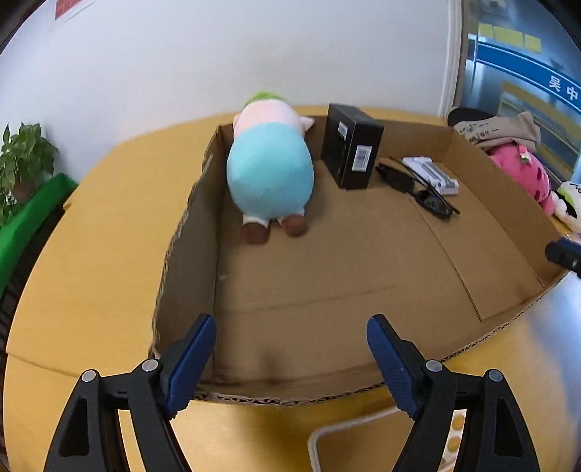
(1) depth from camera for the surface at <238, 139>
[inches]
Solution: I'd say 8.8 inches.
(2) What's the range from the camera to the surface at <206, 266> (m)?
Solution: 0.201 meters.
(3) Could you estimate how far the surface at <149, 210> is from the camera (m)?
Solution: Maybe 0.326 meters.
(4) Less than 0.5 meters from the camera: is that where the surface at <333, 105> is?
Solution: Yes.
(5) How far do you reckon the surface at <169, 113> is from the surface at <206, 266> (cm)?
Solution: approx 73.9 centimeters
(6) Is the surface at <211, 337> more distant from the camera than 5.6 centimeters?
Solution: Yes.
